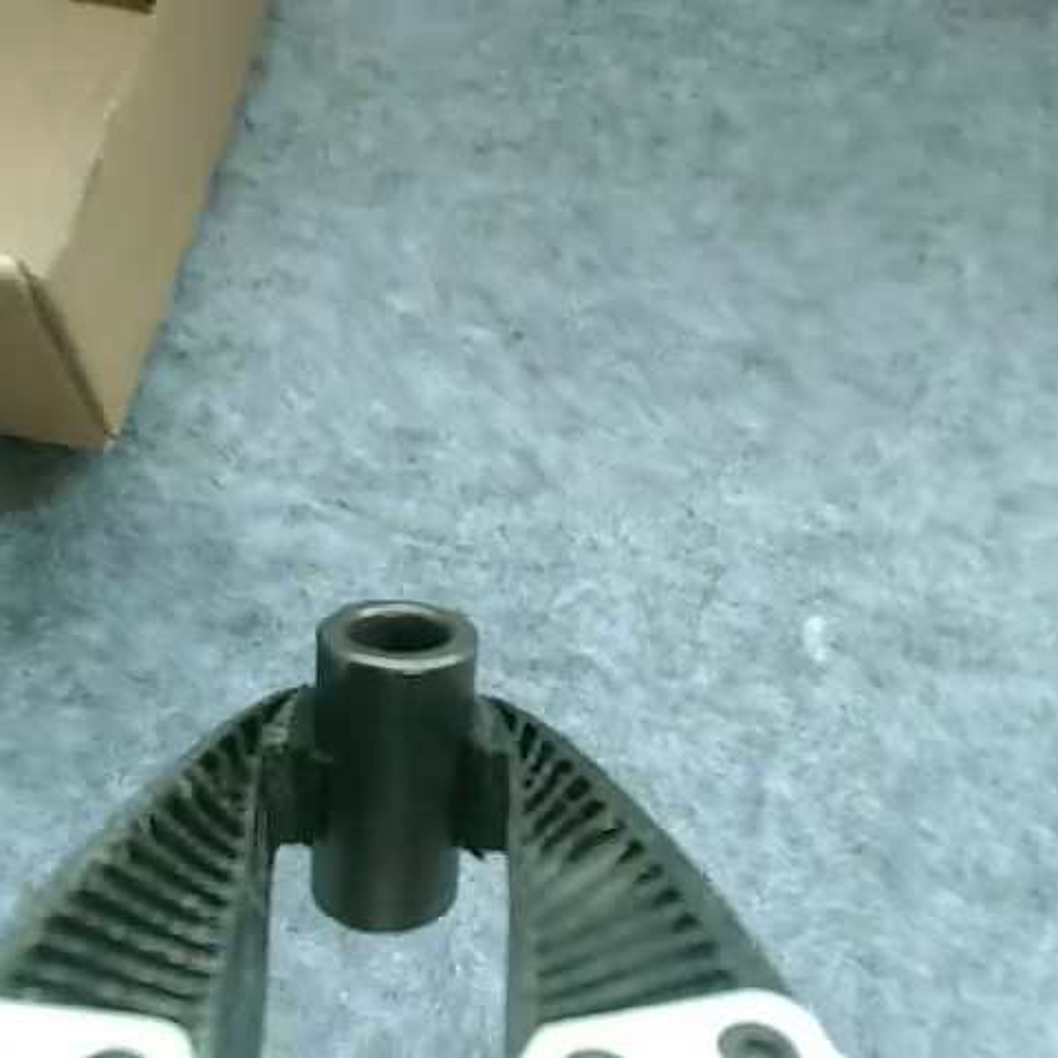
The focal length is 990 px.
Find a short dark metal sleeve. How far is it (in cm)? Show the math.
Pixel: (393, 693)
Edge pixels: (385, 931), (397, 603)
Size in the image = sqrt((397 - 385)^2 + (931 - 603)^2) = 328 px
Actual size: about 3.8 cm
Depth = focal length * actual size / size in the image = 990 * 3.8 / 328 = 11.5 cm
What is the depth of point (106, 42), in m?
0.25
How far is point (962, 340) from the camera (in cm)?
22.8
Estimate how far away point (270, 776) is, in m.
0.11
